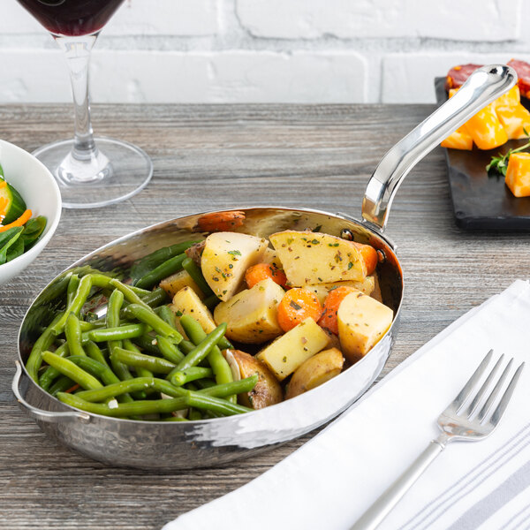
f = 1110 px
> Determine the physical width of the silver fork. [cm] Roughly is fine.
2
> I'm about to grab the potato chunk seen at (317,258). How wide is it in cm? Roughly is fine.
3
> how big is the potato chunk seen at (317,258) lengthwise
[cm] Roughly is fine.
5
